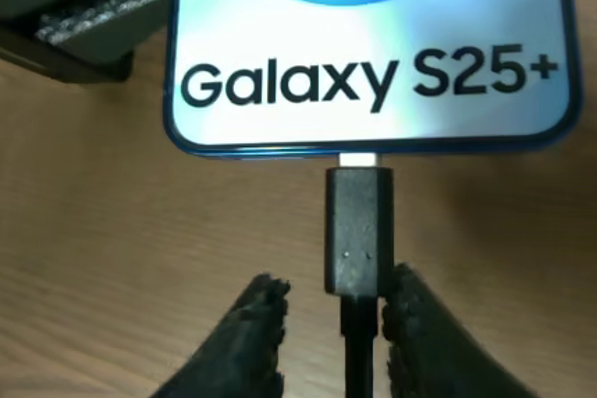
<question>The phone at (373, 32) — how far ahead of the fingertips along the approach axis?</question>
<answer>Around 8 millimeters</answer>
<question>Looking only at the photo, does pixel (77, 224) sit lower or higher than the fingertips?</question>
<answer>Higher</answer>
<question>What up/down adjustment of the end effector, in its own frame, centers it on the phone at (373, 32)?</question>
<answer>Up 57 millimeters</answer>
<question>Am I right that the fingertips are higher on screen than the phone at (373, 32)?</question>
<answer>No</answer>
